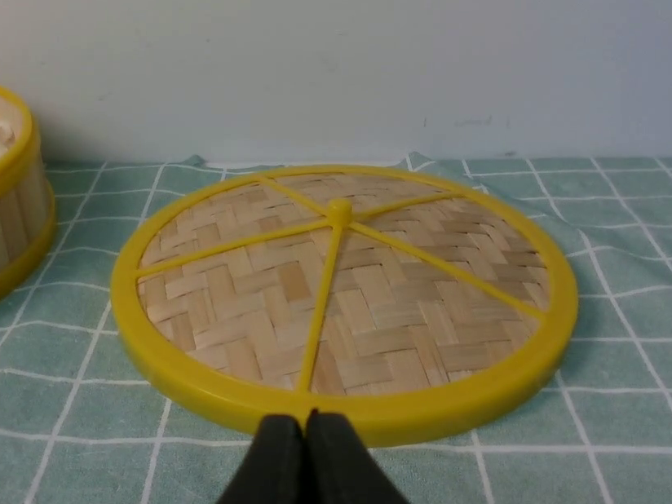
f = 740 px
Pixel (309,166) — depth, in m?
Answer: 0.539m.
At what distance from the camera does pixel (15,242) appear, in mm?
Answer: 417mm.
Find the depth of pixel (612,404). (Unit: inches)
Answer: 13.9in.
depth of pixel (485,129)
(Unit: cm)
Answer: 58.9cm.
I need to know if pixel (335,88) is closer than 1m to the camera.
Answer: Yep.
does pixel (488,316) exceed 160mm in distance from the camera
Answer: Yep.
